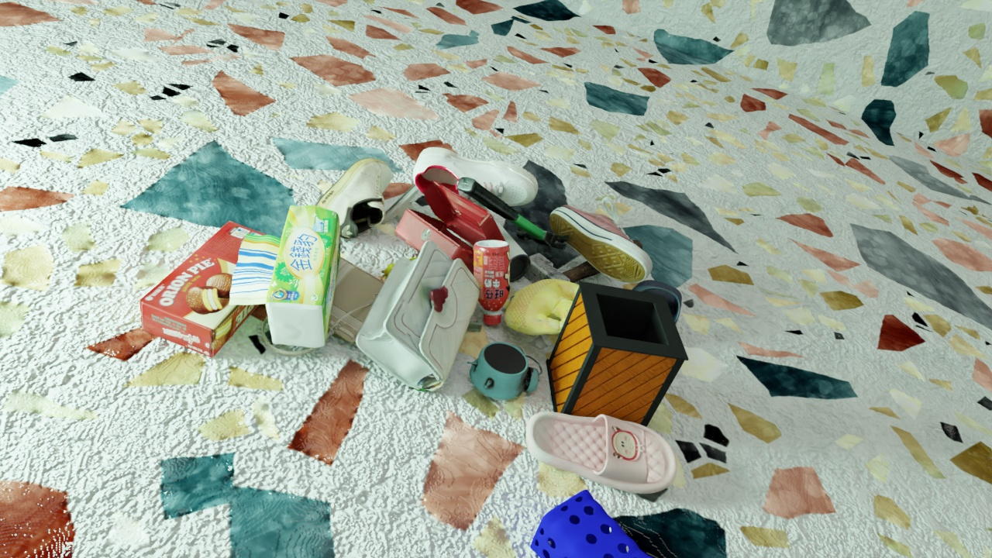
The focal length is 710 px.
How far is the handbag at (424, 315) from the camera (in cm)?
107.1
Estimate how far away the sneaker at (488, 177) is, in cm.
133.2
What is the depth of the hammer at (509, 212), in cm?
127.9
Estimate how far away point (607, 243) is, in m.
1.309
